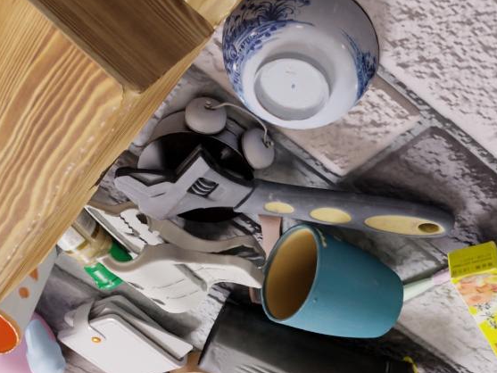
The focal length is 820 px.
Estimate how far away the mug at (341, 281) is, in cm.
71.2
